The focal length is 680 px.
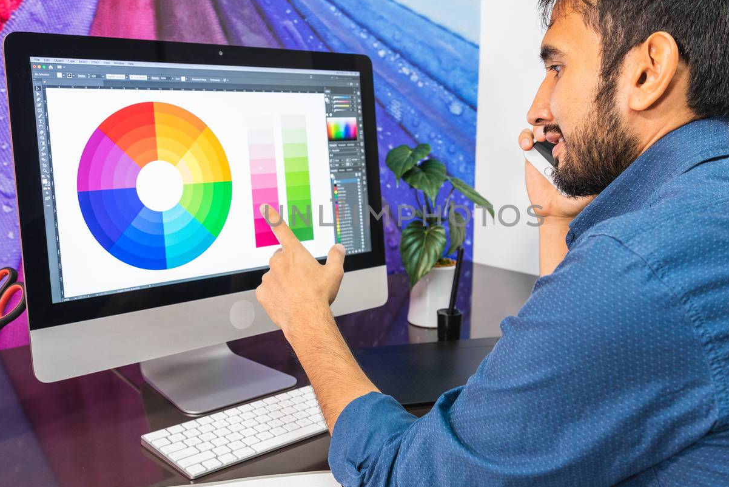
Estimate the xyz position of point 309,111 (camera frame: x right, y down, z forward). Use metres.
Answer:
(-0.09, -0.21, 1.07)

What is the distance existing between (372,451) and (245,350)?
1.86 ft

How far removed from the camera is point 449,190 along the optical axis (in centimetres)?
177

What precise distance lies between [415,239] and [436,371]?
0.35m

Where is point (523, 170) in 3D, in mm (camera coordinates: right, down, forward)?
(400, -184, 1682)

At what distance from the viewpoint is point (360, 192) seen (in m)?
1.15

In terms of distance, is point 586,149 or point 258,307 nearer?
point 586,149

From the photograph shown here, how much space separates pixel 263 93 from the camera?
3.33 feet

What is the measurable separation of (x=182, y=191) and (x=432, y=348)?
1.62 ft

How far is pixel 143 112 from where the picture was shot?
92cm

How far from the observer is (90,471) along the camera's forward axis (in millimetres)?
800

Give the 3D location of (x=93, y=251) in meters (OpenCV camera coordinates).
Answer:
(-0.34, 0.01, 0.88)

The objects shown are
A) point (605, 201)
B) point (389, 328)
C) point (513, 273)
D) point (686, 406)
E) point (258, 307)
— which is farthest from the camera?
point (513, 273)

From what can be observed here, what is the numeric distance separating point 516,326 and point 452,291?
25.3 inches

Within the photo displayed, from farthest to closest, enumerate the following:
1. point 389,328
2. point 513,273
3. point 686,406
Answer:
point 513,273
point 389,328
point 686,406

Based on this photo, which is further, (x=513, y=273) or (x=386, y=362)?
(x=513, y=273)

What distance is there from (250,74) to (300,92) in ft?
0.29

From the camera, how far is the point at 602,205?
2.60 feet

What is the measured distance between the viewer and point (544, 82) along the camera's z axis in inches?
35.6

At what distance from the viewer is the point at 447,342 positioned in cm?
119

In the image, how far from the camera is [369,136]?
1.15 m

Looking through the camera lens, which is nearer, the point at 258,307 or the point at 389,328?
the point at 258,307

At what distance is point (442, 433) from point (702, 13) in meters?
0.55
